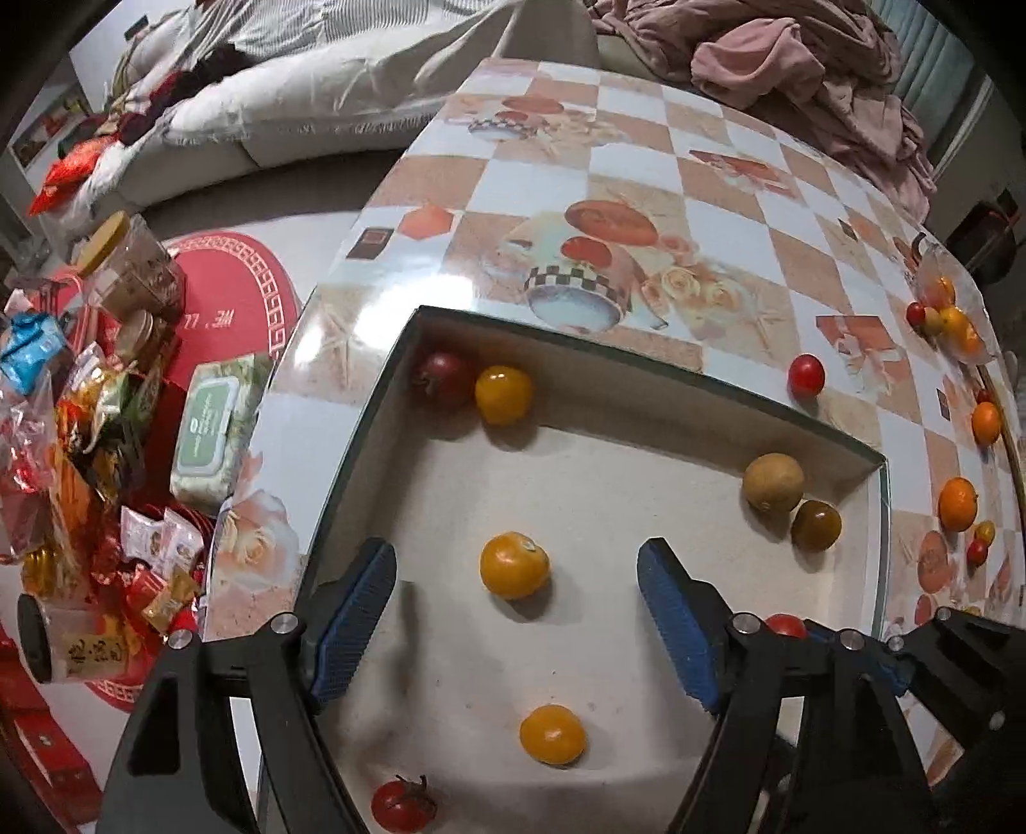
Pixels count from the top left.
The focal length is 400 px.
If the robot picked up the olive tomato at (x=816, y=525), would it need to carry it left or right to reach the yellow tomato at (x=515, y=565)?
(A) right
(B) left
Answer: B
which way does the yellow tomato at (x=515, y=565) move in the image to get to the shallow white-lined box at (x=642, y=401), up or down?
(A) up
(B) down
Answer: A
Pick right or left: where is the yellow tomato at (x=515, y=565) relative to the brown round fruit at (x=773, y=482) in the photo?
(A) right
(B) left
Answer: B
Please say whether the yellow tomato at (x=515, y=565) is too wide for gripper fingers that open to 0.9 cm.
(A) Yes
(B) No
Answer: A
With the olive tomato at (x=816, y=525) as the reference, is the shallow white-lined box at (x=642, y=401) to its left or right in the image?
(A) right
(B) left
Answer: B
